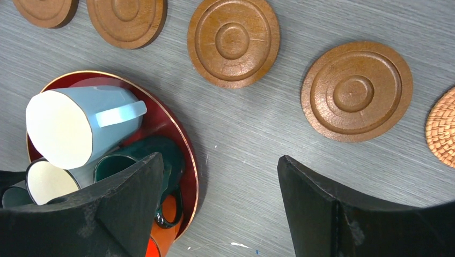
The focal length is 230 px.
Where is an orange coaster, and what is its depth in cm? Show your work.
Position in the image: (357, 85)
Endpoints: (335, 48), (379, 135)
Size in the image = √((379 - 335)² + (135 - 48)²) = 97 px
Real size ≈ 10.7 cm
Distance from the camera = focal length · real size / size in the image = 230 · 10.7 / 97 = 25.4 cm
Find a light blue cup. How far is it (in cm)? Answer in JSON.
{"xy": [81, 119], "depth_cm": 22.1}
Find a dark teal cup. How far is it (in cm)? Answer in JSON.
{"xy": [158, 144], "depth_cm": 29.8}
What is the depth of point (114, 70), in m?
0.327
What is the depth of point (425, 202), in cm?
27.3
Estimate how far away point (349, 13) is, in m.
0.238
